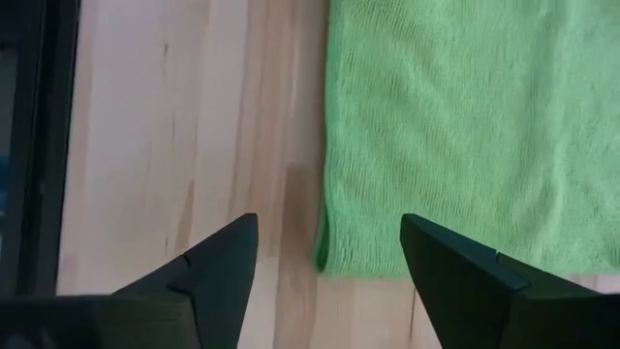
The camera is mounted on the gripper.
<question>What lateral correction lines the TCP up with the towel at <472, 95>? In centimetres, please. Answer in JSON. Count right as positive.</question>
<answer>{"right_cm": 8.8}</answer>
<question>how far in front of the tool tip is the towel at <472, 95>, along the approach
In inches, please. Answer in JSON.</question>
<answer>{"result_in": 3.9}</answer>
